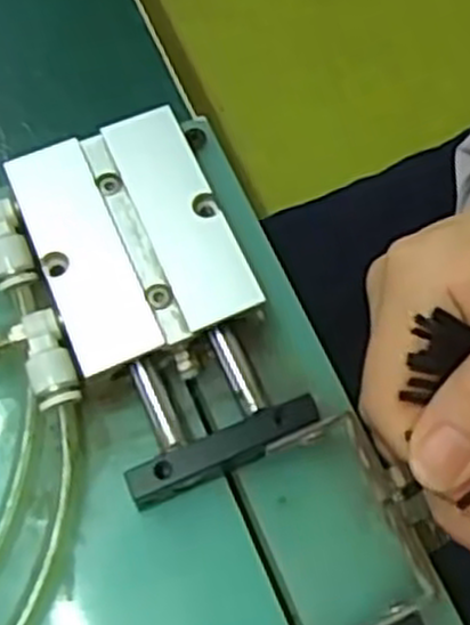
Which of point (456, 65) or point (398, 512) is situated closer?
point (398, 512)

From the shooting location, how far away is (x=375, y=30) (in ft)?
4.07

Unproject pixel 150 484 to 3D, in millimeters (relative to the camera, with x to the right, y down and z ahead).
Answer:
(-22, 43, 231)

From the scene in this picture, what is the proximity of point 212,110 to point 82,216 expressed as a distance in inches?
35.22

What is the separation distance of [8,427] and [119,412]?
0.103ft

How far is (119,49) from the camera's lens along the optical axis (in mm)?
315

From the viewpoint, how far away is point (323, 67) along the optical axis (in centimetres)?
120.0

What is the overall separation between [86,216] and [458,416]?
4.66 inches

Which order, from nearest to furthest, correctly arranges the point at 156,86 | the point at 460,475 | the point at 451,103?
1. the point at 460,475
2. the point at 156,86
3. the point at 451,103

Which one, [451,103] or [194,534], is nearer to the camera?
[194,534]

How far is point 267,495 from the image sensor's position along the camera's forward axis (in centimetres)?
24.9

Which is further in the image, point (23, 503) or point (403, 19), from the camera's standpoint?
point (403, 19)

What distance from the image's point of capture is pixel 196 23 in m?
1.15

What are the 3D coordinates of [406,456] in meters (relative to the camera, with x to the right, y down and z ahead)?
(0.046, 0.038, 0.238)

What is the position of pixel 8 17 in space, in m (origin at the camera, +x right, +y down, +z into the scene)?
(-0.085, -0.111, 0.318)

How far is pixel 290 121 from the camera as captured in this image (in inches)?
46.36

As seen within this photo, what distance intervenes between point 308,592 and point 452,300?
0.09m

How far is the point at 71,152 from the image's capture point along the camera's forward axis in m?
0.26

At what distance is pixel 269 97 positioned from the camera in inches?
46.16

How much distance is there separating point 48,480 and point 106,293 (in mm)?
54

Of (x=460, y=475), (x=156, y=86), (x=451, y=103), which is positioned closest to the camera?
(x=460, y=475)

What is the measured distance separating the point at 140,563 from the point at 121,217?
97mm

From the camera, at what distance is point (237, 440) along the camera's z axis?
236 mm
